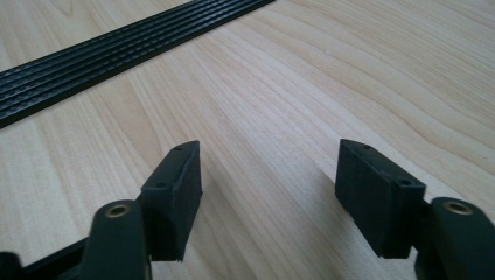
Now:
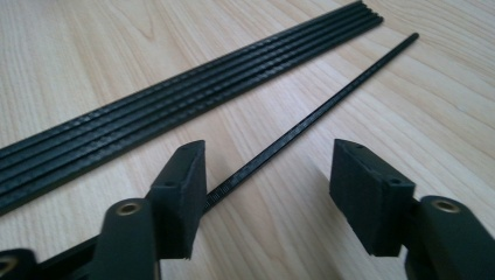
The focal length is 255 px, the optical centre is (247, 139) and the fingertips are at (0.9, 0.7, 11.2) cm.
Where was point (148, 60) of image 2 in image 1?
[65, 32]
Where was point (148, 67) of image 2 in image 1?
[64, 37]
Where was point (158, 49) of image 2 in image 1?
[75, 23]
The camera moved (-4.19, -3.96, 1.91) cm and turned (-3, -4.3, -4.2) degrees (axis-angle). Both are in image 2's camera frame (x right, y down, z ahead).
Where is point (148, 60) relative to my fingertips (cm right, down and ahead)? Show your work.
Same point in image 1: (65, 32)
Lens distortion: small
Without the rotation = (65, 32) rotated by (3, 4.3, 4.2) degrees = (97, 9)
Disparity in x = 97 - 148 = -51 px
Pixels from centre = 97 - 247 = -150 px
Depth = (focal length * move right - pixels from centre * move ahead) / disparity = (255 * (-4.19) - (-150) * 1.91) / (-51) = (-1068.45 - (-286.5)) / (-51) = -781.95 / (-51) = 15.3 cm
Right of the camera = (x - centre x) * depth / focal length = (148 - 247) * 15.3 / 255 = -5.9 cm
Down from the camera = (y - centre y) * depth / focal length = (60 - 139) * 15.3 / 255 = -4.7 cm
From the fingertips = (right, down, depth) - fingertips = (-5.9, -4.7, 15.3) - (0.9, 0.7, 11.2) = (-6.8, -5.4, 4.1) cm
Between the fingers? no
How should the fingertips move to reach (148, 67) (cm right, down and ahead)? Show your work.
Same point in image 1: (64, 37)
Lens distortion: small
Without the rotation = (64, 37) rotated by (3, 4.3, 4.2) degrees = (96, 14)
Disparity in y = 14 - 67 = -53 px
Pixels from centre = 14 - 139 = -125 px
Depth = (focal length * move down - pixels from centre * move ahead) / disparity = (255 * (-3.96) - (-125) * 1.91) / (-53) = (-1009.8 - (-238.75)) / (-53) = -771.05 / (-53) = 14.5 cm
Right of the camera = (x - centre x) * depth / focal length = (148 - 247) * 14.5 / 255 = -5.6 cm
Down from the camera = (y - centre y) * depth / focal length = (67 - 139) * 14.5 / 255 = -4.1 cm
From the fingertips = (right, down, depth) - fingertips = (-5.6, -4.1, 14.5) - (0.9, 0.7, 11.2) = (-6.5, -4.8, 3.3) cm
Between the fingers? no
